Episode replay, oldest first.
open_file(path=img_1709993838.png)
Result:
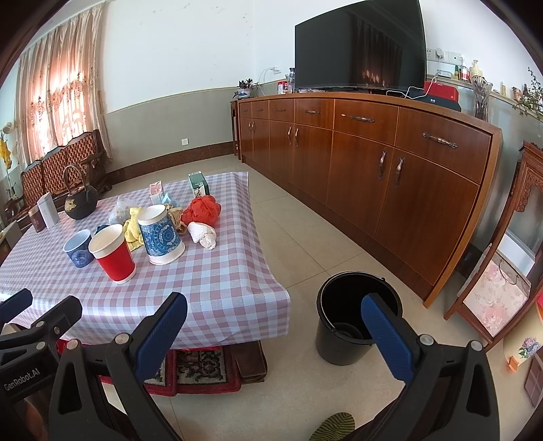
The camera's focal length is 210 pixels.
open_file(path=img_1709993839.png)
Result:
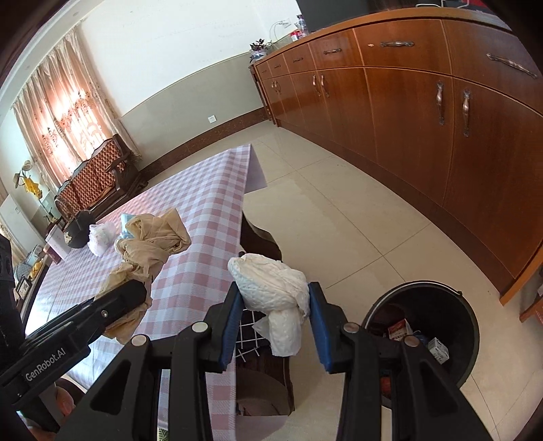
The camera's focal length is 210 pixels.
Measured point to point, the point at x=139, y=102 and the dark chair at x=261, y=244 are 2.56 m apart.
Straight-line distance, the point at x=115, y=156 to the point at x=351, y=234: 2.68 m.
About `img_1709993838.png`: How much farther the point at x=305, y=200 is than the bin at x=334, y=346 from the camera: 0.92 m.
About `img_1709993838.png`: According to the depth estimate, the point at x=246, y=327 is 0.29 m from the camera.
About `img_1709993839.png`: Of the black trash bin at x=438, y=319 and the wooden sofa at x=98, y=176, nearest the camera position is the black trash bin.
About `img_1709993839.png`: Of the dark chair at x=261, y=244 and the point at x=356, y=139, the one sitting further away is the point at x=356, y=139.
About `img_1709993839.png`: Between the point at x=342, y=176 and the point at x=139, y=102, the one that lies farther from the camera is the point at x=139, y=102.
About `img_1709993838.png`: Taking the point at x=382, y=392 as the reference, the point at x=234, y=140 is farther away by 2.13 m.
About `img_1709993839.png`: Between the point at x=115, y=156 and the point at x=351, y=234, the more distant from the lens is the point at x=115, y=156.
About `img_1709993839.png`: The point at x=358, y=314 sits 0.54 m from the camera.
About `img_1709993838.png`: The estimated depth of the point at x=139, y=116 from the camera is 1.91 m.
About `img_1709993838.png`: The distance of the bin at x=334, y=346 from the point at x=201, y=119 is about 2.80 m.
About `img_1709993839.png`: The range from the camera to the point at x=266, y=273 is 0.11 m.
